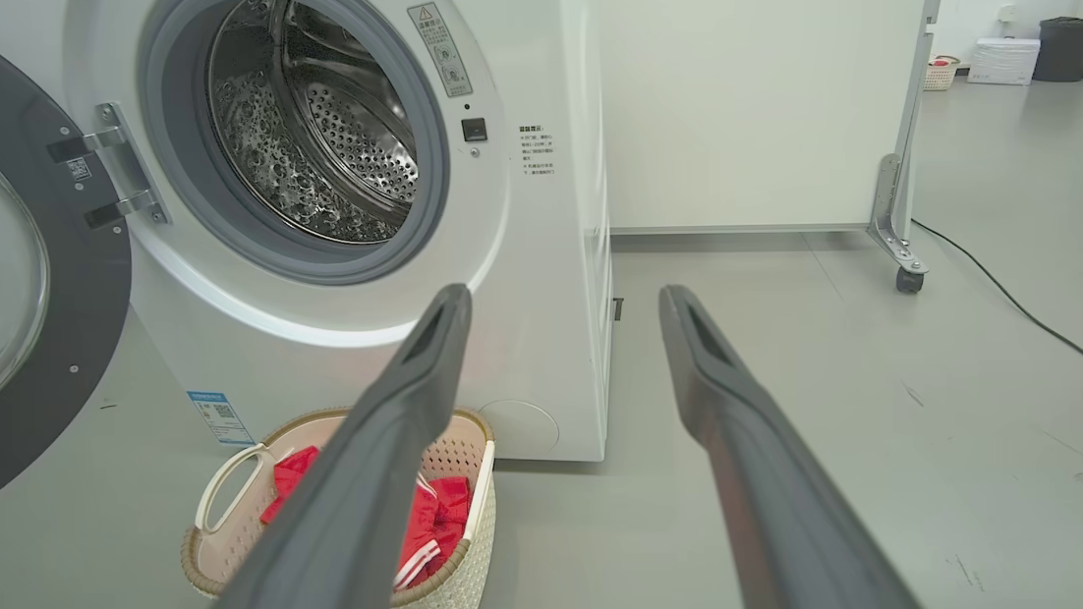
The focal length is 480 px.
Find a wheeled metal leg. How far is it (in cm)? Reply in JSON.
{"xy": [900, 235], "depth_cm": 102.7}
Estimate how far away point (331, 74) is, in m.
0.756
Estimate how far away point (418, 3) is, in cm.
38.8
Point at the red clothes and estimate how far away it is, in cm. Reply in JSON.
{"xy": [427, 517], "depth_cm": 51.0}
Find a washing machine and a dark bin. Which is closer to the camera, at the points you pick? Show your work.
Washing machine: at (546, 49), depth ≈ 37.9 cm
Dark bin: at (1063, 49), depth ≈ 209.6 cm
Compare the depths: 37.9 < 209.6
Closer to the camera: washing machine
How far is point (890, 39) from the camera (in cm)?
81.8
